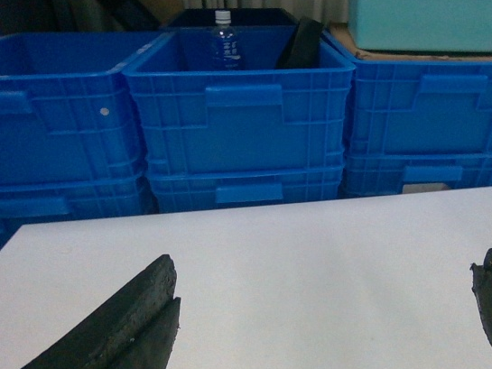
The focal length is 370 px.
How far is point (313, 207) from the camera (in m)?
0.58
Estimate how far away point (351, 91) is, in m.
0.58
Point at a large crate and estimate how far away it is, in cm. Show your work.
Location: (257, 118)
Edge pixels: (138, 106), (347, 92)
Size in the image = sqrt((347 - 138)^2 + (106 - 92)^2) = 209 px
Physical size: about 29.1 cm
Distance = focal length * physical size / size in the image = 370 * 29.1 / 209 = 51.5 cm
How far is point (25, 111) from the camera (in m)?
0.46
